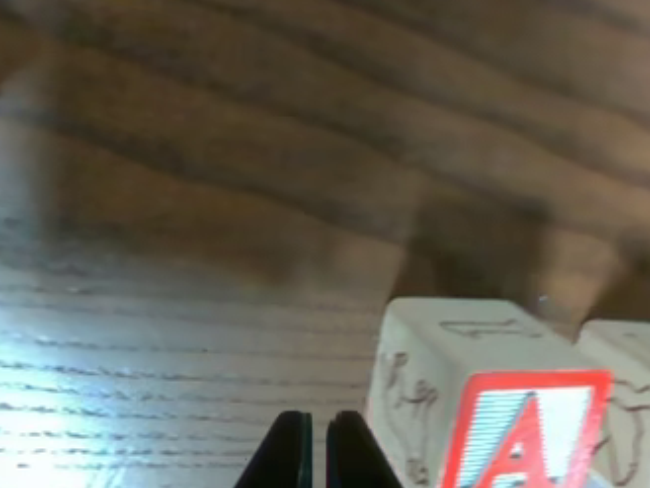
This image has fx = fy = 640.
1. Estimate depth: the spot at pixel 6,198. Reply in plain English.
It's 0.098 m away.
2. How far is the spot at pixel 621,323 from where the picture was taken? Reply in plain English.
0.145 m or so.
3. Estimate the distance from the camera to the spot at pixel 573,194. Reply in plain English.
0.133 m.
4. How far is the spot at pixel 243,447 from where the picture was taken? Reply in plain English.
I'd estimate 0.126 m.
5. does the camera sit more than 0.21 m from the spot at pixel 483,107
(yes/no)
no
